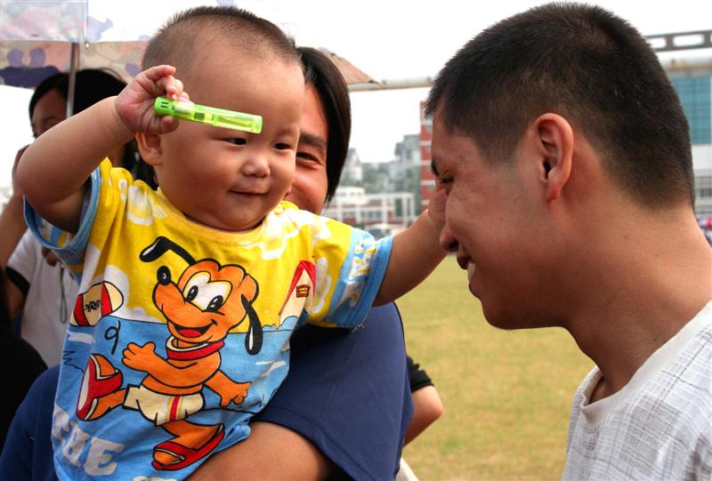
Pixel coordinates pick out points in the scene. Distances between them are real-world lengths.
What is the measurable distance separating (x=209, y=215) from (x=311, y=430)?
1.67 ft

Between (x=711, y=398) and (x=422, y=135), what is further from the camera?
(x=422, y=135)

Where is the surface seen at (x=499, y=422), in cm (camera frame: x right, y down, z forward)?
(118, 149, 671)

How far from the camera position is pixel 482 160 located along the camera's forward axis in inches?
59.7

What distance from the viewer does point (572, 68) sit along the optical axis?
1.45m

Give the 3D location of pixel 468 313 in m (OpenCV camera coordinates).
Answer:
(2.02, 1.31, 14.75)

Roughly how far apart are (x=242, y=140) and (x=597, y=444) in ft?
3.03

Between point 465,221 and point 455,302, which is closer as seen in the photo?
point 465,221

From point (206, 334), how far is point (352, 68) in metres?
2.06

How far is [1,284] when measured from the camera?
3.07 meters

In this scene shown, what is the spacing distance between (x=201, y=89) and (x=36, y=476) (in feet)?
3.12

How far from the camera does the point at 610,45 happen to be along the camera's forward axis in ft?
4.81

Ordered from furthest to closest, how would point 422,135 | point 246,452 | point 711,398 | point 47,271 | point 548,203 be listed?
1. point 422,135
2. point 47,271
3. point 246,452
4. point 548,203
5. point 711,398

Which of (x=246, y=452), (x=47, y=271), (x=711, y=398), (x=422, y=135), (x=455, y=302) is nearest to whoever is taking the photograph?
(x=711, y=398)

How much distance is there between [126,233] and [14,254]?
235 centimetres

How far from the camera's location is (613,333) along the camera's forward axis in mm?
1423

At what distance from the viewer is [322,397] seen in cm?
177

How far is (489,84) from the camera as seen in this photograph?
1535 mm

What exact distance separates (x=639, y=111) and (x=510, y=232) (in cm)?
30

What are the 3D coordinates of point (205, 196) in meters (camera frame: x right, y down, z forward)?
(-0.32, -0.09, 1.75)

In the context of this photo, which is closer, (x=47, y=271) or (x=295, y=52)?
(x=295, y=52)

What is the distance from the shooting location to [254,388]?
174 cm

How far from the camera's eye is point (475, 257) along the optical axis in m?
1.54
